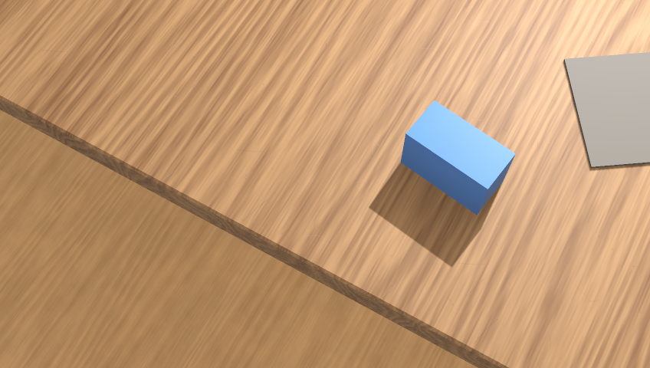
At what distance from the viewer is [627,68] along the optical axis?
1.987ft

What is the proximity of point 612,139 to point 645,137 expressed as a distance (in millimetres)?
24

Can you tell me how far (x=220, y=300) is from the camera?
117.3 cm

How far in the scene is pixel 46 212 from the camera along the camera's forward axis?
123.2 cm

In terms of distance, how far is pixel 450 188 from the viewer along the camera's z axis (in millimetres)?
555

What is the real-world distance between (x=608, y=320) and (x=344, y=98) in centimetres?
23.9

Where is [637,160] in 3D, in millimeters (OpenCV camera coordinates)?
(220, -16, 574)

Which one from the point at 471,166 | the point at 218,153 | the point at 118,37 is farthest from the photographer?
the point at 118,37

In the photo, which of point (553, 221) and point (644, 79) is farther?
point (644, 79)

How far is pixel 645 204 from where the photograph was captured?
562 millimetres

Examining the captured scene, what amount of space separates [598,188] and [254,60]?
0.266 metres

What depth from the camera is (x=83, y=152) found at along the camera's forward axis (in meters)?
0.605

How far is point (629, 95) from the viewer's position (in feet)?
1.955

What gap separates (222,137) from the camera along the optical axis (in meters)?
0.586

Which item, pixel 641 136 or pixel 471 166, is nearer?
pixel 471 166

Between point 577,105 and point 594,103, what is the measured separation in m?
0.013

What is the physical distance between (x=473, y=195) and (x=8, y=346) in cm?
84.5

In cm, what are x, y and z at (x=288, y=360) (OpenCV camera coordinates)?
(-5.1, 24.7, 113.6)

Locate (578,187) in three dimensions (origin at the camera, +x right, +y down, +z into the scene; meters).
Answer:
(0.177, 0.002, 0.568)

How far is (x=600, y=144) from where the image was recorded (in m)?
0.579

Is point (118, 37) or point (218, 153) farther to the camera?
point (118, 37)

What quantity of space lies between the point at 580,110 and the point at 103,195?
2.758 feet

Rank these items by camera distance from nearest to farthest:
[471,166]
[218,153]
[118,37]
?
[471,166] < [218,153] < [118,37]
